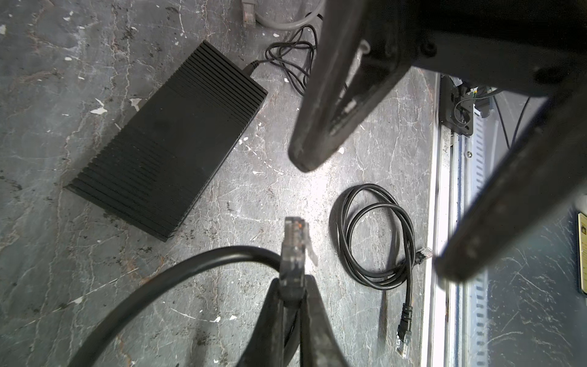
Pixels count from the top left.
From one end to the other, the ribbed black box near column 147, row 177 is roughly 13.7 centimetres.
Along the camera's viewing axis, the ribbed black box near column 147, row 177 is 14.3 centimetres out.
